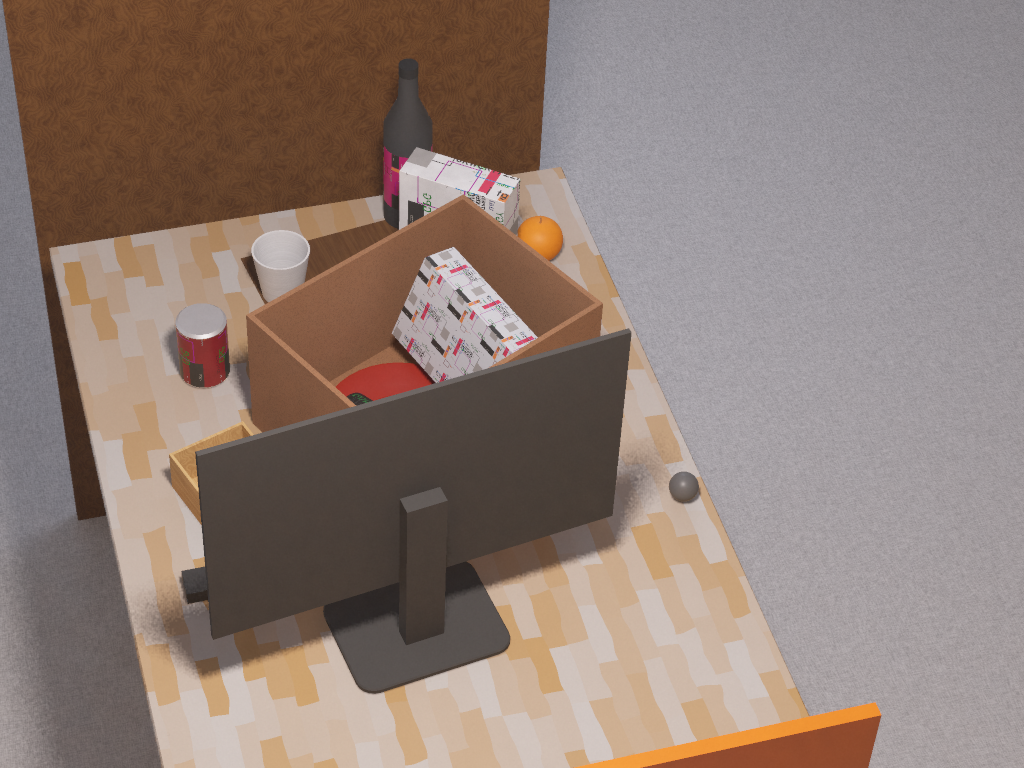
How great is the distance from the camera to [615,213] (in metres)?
4.987

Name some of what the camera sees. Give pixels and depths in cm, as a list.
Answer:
- ball (683,486): 332.0 cm
- cup (280,262): 361.6 cm

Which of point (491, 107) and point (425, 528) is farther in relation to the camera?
point (491, 107)

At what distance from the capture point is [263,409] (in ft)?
11.059

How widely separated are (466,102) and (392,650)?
111.4 cm

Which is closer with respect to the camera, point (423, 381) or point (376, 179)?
point (423, 381)

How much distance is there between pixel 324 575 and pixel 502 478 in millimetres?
259

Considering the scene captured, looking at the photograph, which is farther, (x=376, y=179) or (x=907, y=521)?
(x=907, y=521)

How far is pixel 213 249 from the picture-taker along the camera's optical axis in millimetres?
3679

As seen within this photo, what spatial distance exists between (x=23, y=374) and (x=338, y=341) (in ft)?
4.427

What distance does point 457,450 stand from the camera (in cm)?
294.6

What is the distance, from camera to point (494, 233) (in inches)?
134.99

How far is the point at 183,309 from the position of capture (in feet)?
11.242

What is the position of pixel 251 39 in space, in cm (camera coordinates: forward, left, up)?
(366.9, 40.6, 53.8)

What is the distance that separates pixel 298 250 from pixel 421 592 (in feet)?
2.410

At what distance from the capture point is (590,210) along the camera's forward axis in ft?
16.374

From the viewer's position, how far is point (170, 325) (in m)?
3.558

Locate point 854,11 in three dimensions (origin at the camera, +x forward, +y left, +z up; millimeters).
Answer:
(5514, -803, 873)
